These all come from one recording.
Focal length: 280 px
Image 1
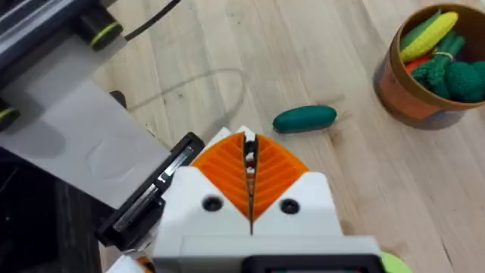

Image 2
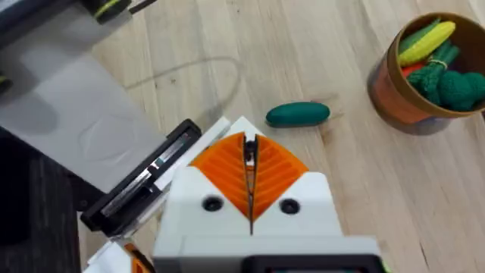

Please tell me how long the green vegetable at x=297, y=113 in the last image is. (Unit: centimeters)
Roughly 9.2 cm at its longest.
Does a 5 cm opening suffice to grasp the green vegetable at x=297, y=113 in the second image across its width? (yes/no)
Yes
